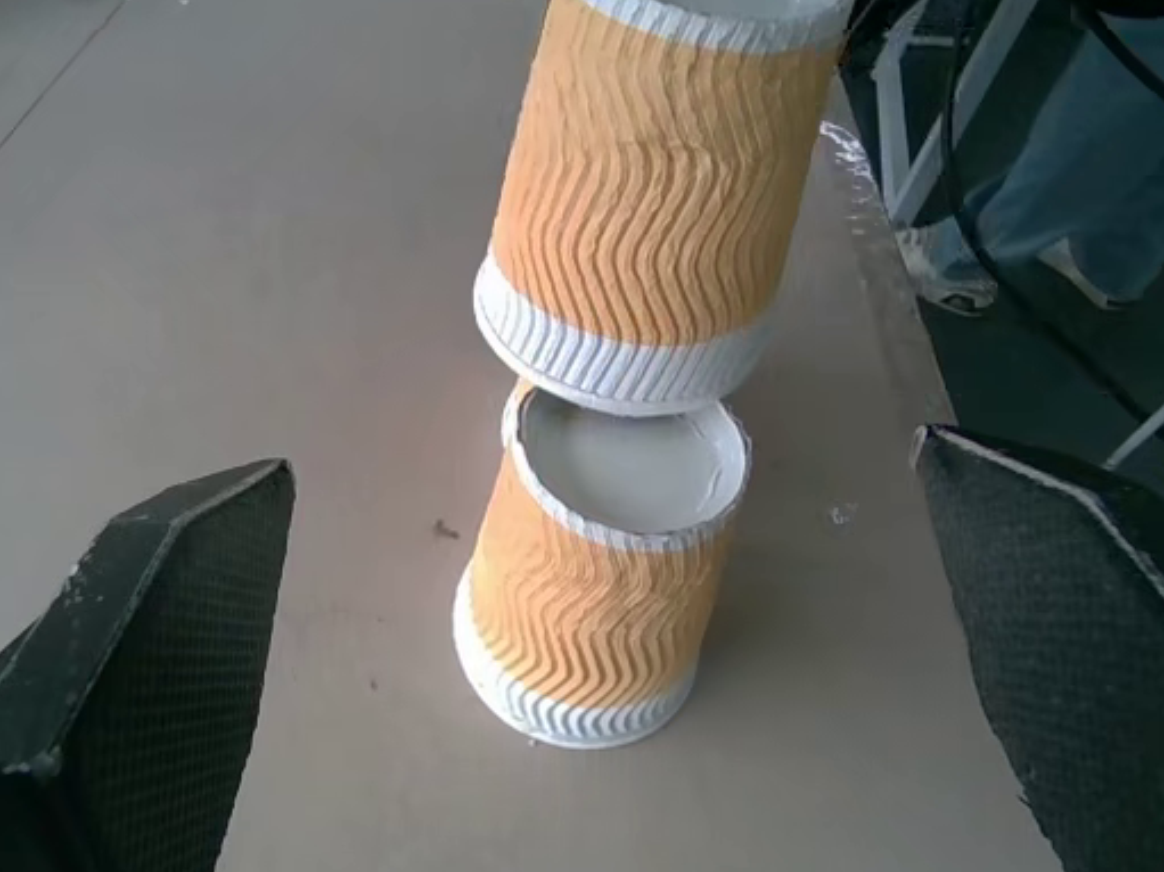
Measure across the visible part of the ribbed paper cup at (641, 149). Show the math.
Real size ≈ 5.4 cm
Opposite edges: (521, 118), (801, 190)
Size in the image = √((801 - 521)² + (190 - 118)²) = 289 px
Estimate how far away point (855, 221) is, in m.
0.40
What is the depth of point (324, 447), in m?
0.29
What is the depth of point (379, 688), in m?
0.24
